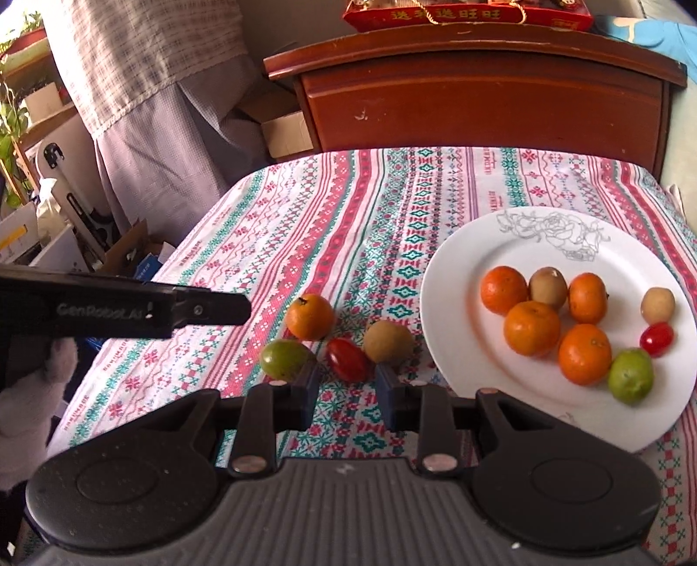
How much more distant from the viewpoint is the dark wooden cabinet at <479, 105> than the round green fruit at <285, 357> (inches)? Round it. Number only.

4

What's the range from the camera to the grey line drawing at <581, 249> (inches)? Round it. Number only.

8

What's the as-the-crow-flies distance from the round green fruit at <285, 357> to the dark wooden cabinet at <479, 105> (inches)? Round it. Number only.

13

Which object lies further away from the lens, the tan-brown round fruit at <388, 342> or the worktop at <357, 209>?

worktop

